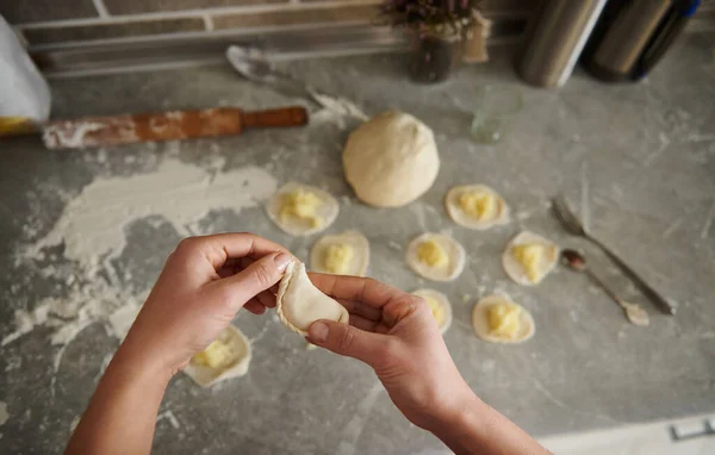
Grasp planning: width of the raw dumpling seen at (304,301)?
4.4 cm
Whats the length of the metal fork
20.0 cm
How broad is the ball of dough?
11.3 cm
